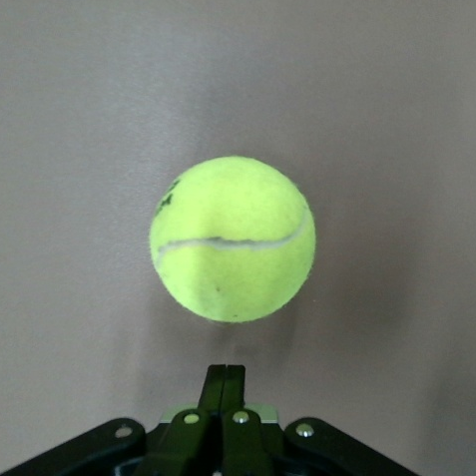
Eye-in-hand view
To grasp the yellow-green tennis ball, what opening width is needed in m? Best guess: 0.059 m.
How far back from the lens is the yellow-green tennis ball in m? Maybe 0.127 m.
